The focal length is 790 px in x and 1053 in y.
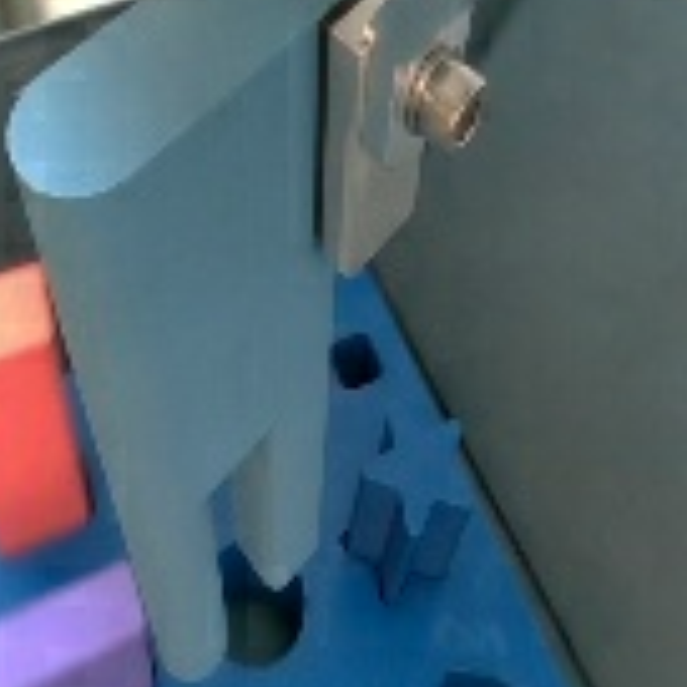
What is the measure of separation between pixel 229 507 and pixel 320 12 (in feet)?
0.787

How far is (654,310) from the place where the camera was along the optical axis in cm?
38.1

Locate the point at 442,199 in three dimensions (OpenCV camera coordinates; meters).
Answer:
(0.055, -0.062, 0.454)

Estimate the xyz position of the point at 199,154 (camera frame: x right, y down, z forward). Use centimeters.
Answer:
(-2.2, -2.2, 11.8)

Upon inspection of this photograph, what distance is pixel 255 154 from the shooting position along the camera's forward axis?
0.128 metres

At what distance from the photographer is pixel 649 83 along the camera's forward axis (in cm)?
39.4

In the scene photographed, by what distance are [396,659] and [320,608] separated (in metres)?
0.034

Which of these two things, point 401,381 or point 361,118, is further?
point 401,381

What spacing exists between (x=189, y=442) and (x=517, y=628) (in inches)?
8.66

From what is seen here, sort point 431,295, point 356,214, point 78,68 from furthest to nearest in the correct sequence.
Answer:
point 431,295, point 356,214, point 78,68

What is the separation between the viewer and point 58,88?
114 mm

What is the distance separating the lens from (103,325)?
123 mm

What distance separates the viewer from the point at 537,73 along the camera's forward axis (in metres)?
0.428

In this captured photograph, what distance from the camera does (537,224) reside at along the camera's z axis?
0.419 m

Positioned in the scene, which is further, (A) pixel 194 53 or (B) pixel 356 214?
(B) pixel 356 214

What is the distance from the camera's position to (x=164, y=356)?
0.137 m

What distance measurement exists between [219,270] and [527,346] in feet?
0.987

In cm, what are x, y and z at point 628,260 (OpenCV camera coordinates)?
(13.6, -3.0, 39.0)

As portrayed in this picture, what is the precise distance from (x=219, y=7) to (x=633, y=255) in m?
0.309

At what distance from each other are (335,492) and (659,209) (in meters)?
0.183

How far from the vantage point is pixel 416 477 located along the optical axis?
30.6cm

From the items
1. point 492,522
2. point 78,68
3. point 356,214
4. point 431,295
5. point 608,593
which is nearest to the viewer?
point 78,68
